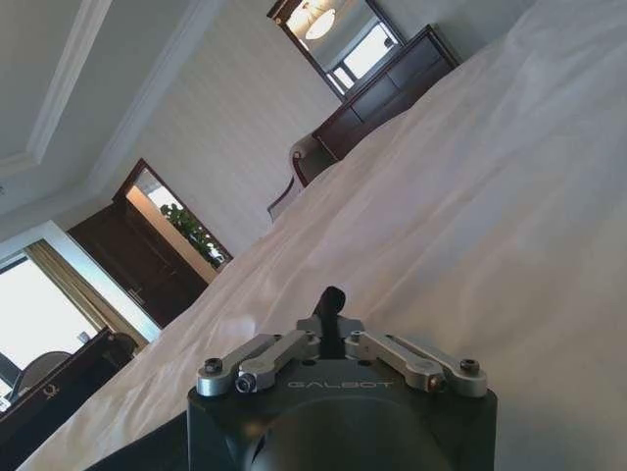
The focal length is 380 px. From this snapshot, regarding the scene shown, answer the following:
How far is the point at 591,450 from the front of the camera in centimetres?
9.4

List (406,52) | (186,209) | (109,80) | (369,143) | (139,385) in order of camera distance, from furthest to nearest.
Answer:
(186,209)
(109,80)
(406,52)
(369,143)
(139,385)

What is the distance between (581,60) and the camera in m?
0.326

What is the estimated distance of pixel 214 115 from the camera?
3.852 meters

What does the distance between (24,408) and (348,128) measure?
292.2 centimetres

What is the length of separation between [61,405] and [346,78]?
10.845ft

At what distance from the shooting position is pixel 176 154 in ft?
13.950

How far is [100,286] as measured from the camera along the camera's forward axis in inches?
179.60

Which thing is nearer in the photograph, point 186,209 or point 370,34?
point 370,34

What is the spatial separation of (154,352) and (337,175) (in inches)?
22.79

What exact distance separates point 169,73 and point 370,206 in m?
3.954

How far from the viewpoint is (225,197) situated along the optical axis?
168.61 inches

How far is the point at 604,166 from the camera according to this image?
0.174 metres

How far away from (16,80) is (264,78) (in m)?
1.889

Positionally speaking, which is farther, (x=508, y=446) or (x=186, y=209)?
(x=186, y=209)

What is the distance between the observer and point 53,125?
129.81 inches

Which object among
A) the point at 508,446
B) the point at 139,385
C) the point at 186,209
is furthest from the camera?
the point at 186,209

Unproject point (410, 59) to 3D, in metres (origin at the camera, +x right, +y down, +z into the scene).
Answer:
(0.692, -1.215, 2.578)

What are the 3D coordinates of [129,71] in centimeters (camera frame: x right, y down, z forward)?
(-161.7, -151.9, 344.3)

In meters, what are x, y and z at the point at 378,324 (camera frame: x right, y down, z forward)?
(0.040, 0.049, 0.221)

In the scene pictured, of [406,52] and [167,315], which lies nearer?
[406,52]

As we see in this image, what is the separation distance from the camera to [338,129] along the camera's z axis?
2.994m

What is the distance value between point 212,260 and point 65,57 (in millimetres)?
3221
